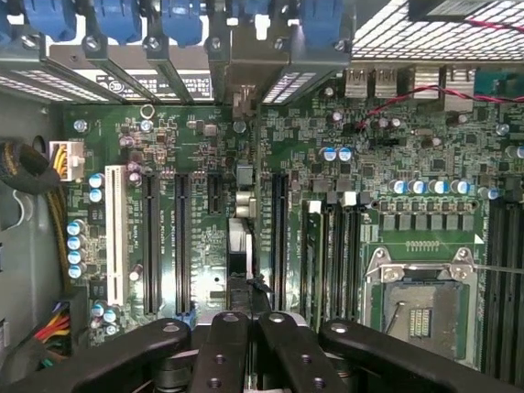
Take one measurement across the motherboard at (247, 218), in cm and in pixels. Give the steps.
Physical size ≈ 27.3 cm
Edge pixels: (68, 208), (488, 232)
Apparent size = √((488 − 68)² + (232 − 208)²) = 421 px
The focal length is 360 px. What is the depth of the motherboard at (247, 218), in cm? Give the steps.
Depth = focal length × physical size / apparent size = 360 × 27.3 / 421 = 23.3 cm
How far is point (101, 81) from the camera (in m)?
0.159
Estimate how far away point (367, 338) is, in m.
0.097
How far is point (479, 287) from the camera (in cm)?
23.8
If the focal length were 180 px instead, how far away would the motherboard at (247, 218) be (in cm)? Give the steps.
Depth = focal length × physical size / apparent size = 180 × 27.3 / 421 = 11.7 cm
